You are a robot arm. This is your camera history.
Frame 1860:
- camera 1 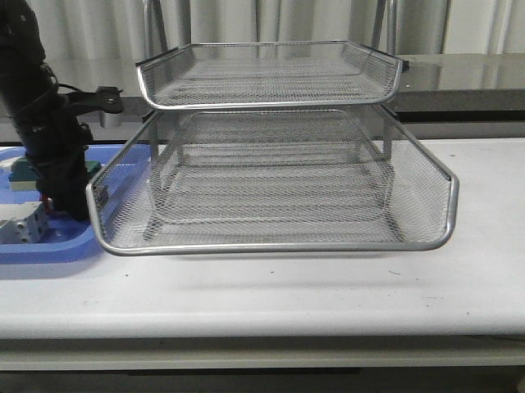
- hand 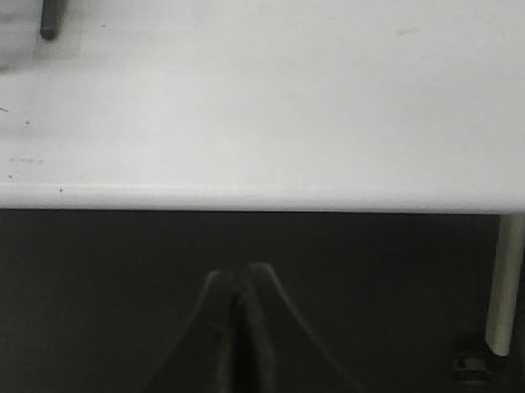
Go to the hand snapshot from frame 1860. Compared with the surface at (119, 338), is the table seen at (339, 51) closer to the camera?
Yes.
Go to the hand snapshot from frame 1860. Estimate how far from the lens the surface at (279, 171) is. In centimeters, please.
The surface at (279, 171) sits about 38.0 centimeters away.
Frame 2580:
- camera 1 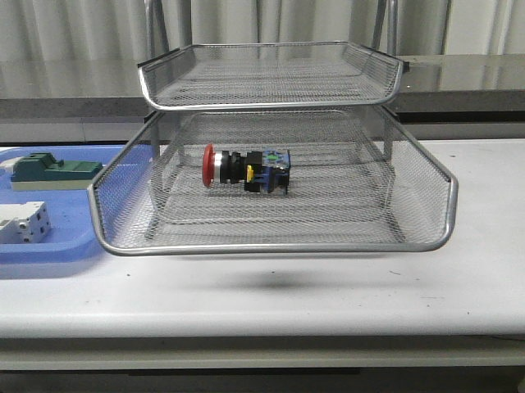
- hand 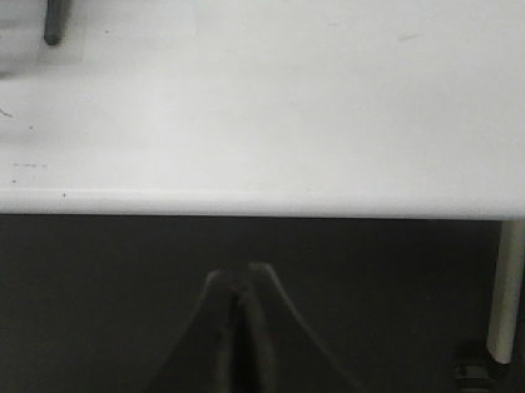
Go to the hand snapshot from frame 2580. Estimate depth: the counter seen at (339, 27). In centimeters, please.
42.7 centimeters or so.
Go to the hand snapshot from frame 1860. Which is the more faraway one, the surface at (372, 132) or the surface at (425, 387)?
The surface at (425, 387), by depth.
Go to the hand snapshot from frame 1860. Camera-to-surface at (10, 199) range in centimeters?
Estimated at 36.8 centimeters.
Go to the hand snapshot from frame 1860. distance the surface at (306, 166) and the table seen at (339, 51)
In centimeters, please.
About 9.0 centimeters, straight-line.
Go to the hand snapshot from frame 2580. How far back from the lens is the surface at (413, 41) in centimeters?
It's roughly 42.5 centimeters from the lens.
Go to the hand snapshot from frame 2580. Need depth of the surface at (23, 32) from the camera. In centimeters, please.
Depth: 41.3 centimeters.
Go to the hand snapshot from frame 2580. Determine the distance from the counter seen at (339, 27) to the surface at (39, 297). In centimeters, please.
roughly 86.5 centimeters
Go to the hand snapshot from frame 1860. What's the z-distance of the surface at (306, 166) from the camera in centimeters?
It's 38.2 centimeters away.
